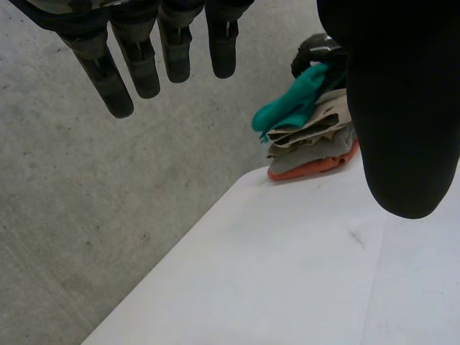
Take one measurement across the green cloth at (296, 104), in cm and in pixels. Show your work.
Physical size ≈ 7.5 cm
Opposite edges: (286, 93), (308, 119)
Apparent size = √((308 - 286)² + (119 - 93)²) = 34 px
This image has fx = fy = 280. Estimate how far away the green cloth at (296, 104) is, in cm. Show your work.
Distance from the camera = focal length · physical size / apparent size = 280 · 7.5 / 34 = 61.8 cm
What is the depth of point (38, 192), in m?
0.578
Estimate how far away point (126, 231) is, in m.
0.688
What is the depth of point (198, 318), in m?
0.432
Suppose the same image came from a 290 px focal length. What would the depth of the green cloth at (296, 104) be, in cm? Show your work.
Distance from the camera = focal length · physical size / apparent size = 290 · 7.5 / 34 = 64.0 cm
